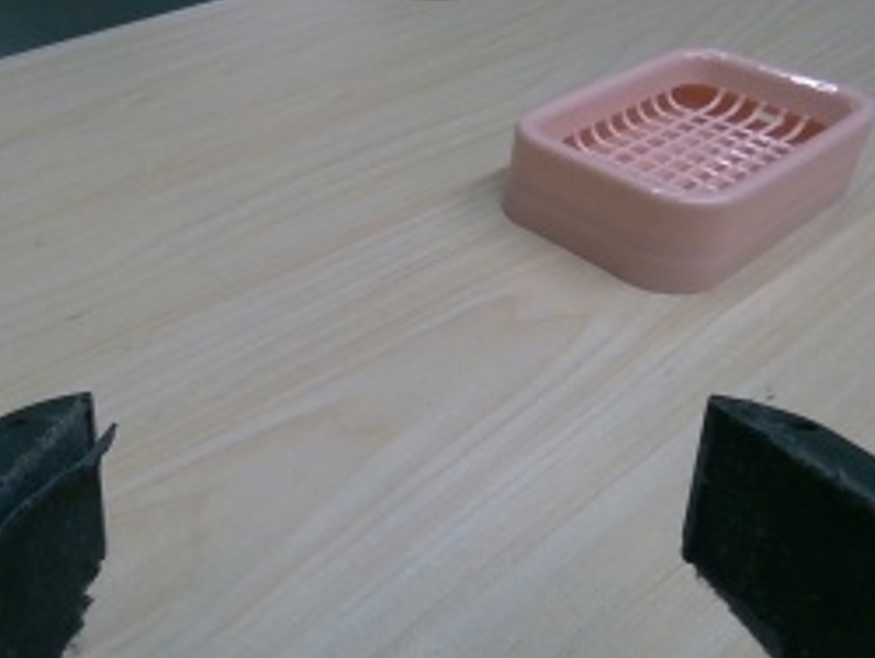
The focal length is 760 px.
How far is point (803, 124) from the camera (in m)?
0.29
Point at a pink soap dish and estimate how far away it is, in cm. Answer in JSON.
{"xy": [691, 155], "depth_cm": 29.2}
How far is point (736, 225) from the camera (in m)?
0.24
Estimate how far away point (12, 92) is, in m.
0.39
